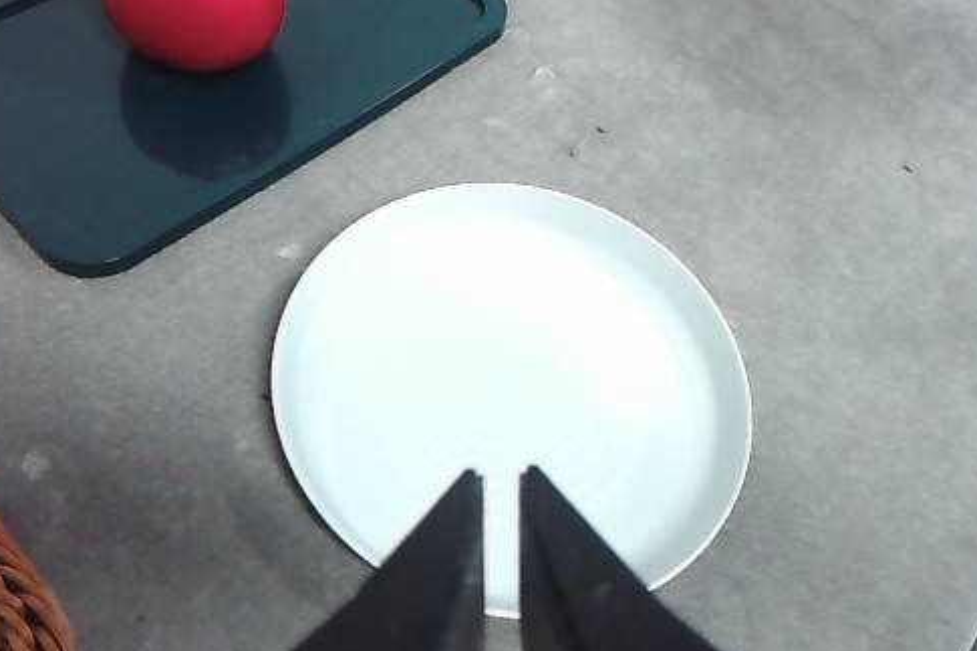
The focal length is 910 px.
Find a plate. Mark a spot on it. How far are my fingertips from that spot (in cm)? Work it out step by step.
Where the fingertips would meet: pixel (509, 495), depth ≈ 12.3 cm
Plate: pixel (494, 329), depth ≈ 37.8 cm
Forward = object depth − fingertip depth = 37.8 − 12.3 = 25.5 cm
Right of the fingertips ≈ -0.4 cm
Down from the fingertips ≈ -0.7 cm
Distance = √(forward² + right² + down²) = √(25.5² + (-0.4)² + (-0.7)²) = 25.5 cm
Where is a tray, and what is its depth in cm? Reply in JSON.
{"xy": [105, 152], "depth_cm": 39.8}
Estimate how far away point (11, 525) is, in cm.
30.7
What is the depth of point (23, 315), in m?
0.351
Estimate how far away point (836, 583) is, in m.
0.345
